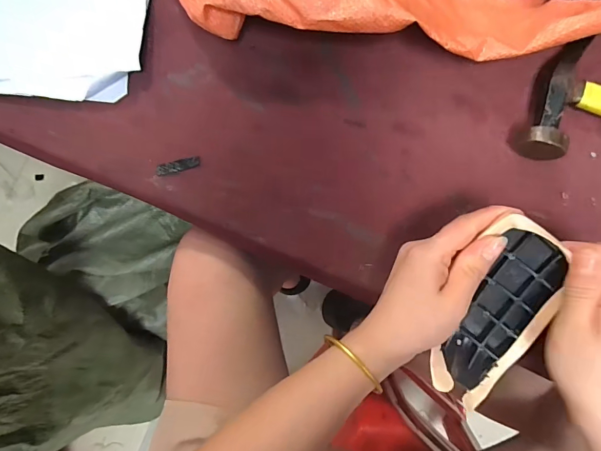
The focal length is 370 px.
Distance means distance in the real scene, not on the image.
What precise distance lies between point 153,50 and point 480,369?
0.402 m

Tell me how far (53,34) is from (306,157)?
0.955 ft

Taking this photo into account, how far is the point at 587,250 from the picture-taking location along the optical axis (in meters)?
0.245

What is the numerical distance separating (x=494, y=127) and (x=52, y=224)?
693 mm

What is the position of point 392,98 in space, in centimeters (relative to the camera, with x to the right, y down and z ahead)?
(8.3, -11.5, 33.9)

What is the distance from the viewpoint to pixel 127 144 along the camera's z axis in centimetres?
35.2

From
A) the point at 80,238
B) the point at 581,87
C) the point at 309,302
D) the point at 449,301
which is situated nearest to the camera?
the point at 449,301

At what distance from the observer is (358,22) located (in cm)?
28.9

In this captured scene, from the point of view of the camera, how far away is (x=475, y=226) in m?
0.264

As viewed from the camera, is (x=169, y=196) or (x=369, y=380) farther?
(x=169, y=196)

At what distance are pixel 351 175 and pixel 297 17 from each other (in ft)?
0.439

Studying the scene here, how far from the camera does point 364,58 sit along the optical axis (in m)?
0.340

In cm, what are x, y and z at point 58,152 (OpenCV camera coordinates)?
(-23.5, -7.1, 36.4)

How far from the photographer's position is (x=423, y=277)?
10.02 inches

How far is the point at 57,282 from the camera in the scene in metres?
0.609

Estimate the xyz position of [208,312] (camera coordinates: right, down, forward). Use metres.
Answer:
(-0.092, 0.088, 0.376)

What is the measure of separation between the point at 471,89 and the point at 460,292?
0.192 m

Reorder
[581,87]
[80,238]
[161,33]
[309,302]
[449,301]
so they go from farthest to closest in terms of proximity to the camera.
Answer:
[309,302]
[80,238]
[161,33]
[581,87]
[449,301]

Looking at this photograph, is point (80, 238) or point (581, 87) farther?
point (80, 238)

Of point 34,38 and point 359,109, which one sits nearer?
point 359,109

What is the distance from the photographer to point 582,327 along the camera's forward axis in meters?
0.240

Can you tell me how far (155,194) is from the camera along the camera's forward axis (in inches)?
13.75

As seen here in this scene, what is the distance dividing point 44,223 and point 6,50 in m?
0.358
